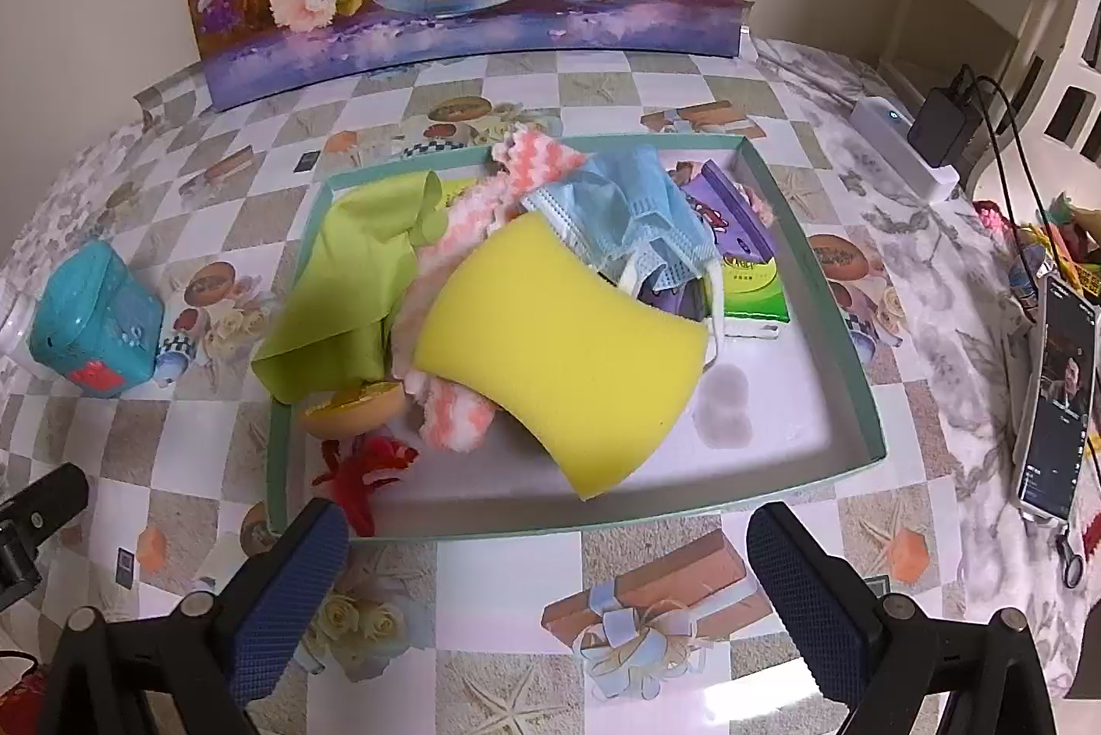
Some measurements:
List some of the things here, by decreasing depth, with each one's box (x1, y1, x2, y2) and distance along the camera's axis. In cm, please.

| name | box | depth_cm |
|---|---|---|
| white power strip | [850, 96, 959, 204] | 30.8 |
| green cloth | [251, 171, 447, 405] | 21.9 |
| red toy | [311, 433, 419, 537] | 19.9 |
| blue face mask | [523, 146, 719, 291] | 19.7 |
| pink striped cloth | [390, 129, 587, 452] | 19.4 |
| flower painting | [297, 546, 434, 683] | 19.1 |
| yellow sponge | [414, 213, 708, 498] | 16.1 |

